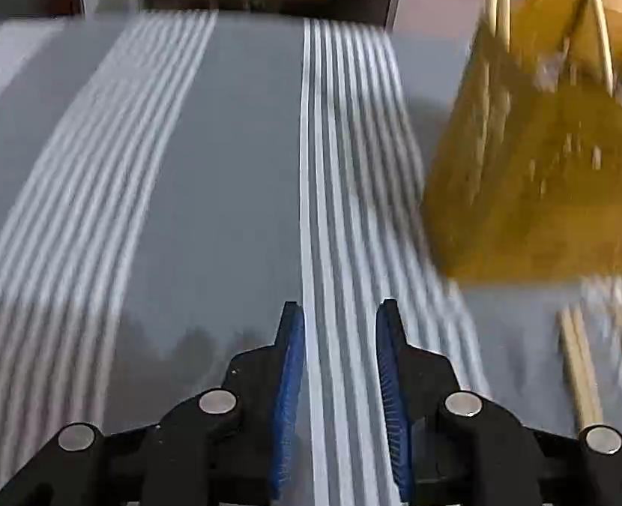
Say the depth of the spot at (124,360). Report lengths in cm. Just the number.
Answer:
19.2
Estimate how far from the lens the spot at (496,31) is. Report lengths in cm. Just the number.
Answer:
18.8
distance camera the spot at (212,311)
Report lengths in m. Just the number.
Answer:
0.214
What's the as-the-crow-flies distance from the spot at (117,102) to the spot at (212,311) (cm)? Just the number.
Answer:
19.6
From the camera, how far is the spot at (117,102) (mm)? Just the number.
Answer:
312
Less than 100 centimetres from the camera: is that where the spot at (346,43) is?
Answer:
yes
